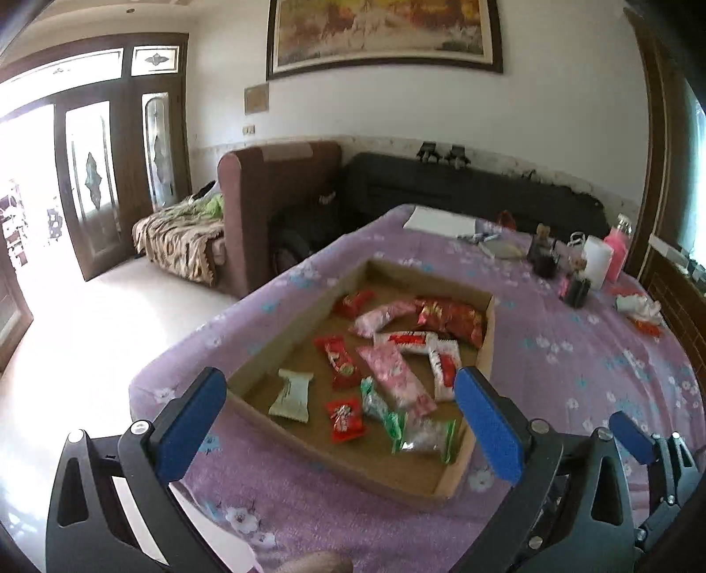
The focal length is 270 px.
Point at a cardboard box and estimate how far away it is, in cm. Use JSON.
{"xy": [418, 480], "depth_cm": 17.3}
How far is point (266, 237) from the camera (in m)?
1.503
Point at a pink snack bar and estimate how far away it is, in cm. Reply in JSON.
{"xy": [383, 359], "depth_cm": 26.3}
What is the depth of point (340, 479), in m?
0.174
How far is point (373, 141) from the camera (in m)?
1.775
